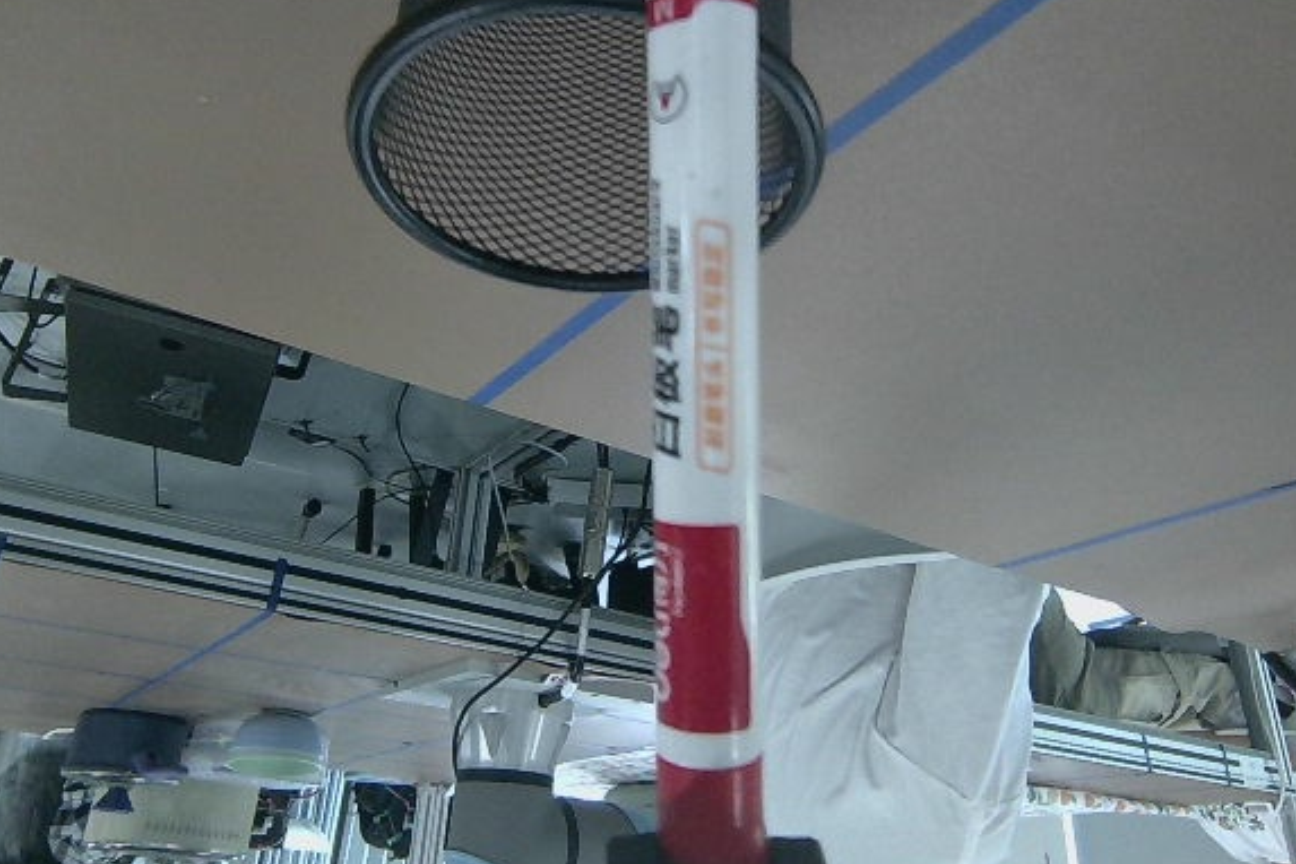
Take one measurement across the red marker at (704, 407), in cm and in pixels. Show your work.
True size ≈ 1.3 cm
Edge pixels: (655, 408), (759, 406)
Size in the image = √((759 − 655)² + (408 − 406)²) = 104 px
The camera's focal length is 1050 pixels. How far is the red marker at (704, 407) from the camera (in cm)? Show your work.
Depth = focal length × true size ÷ size in the image = 1050 × 1.3 ÷ 104 = 13.1 cm
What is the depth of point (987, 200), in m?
0.391
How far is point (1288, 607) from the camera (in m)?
0.818
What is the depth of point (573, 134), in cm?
24.3
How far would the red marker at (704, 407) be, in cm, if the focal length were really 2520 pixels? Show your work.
Depth = focal length × true size ÷ size in the image = 2520 × 1.3 ÷ 104 = 31.5 cm
